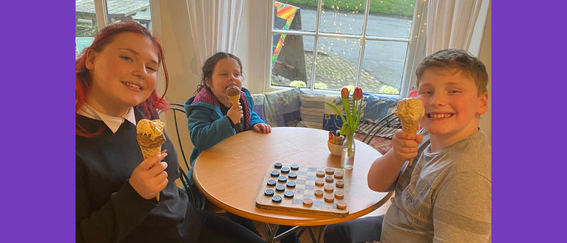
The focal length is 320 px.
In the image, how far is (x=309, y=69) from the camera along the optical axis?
3312mm

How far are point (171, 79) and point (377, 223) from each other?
2217mm

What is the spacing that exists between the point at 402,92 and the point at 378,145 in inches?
30.2

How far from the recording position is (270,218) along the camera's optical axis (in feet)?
3.96

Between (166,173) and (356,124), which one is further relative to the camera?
(356,124)

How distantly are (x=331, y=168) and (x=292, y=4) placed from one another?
79.9 inches

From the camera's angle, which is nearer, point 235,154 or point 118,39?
point 118,39

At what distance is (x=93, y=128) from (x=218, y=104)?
1080 millimetres

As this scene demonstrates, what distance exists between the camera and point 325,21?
122 inches

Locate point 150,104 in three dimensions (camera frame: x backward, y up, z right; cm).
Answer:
(-146, 8, -61)

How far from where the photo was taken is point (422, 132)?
4.87ft

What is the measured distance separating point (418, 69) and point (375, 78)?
2.13 metres

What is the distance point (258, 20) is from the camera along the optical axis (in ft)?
10.2

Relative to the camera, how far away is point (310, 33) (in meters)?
3.15

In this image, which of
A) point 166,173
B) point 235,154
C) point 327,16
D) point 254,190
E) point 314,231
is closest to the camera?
point 166,173

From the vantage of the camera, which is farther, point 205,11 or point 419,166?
point 205,11

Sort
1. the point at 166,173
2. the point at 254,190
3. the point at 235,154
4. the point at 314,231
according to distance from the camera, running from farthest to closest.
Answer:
the point at 314,231 > the point at 235,154 > the point at 254,190 > the point at 166,173

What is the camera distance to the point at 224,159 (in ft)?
5.61

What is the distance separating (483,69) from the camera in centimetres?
112

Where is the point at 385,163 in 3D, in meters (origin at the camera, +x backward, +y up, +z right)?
(-1.32, -0.17, 0.43)

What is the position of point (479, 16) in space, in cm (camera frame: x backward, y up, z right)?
(-262, 87, 162)

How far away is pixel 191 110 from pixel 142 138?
1017 millimetres

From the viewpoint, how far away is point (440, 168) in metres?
1.08
